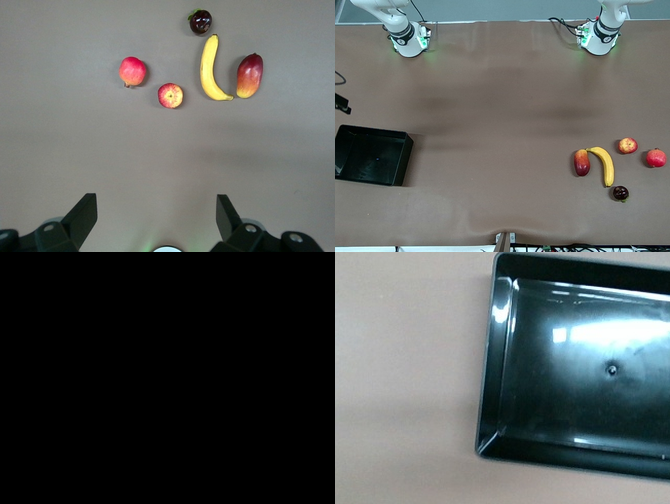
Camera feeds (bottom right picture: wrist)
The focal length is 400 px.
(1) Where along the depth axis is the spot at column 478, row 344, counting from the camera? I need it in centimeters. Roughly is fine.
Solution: 57 cm
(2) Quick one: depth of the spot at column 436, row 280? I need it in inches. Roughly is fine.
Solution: 22 in
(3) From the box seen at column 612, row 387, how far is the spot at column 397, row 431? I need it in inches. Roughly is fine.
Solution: 12 in
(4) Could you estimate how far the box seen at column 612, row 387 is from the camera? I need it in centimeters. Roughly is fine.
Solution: 54 cm
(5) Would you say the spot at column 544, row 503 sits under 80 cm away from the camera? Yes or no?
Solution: yes
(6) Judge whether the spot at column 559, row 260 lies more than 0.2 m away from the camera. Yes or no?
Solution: yes
